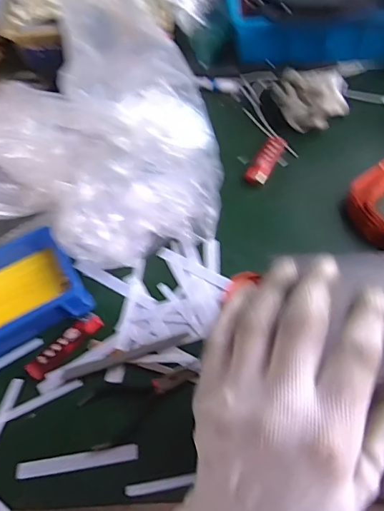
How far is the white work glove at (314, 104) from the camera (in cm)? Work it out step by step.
Edges: (273, 100), (346, 100)
Real size: about 10.6 cm
Size in the image = 346 - 273 = 73 px
Focal length: about 400 px
Depth = focal length * real size / size in the image = 400 * 10.6 / 73 = 58.1 cm
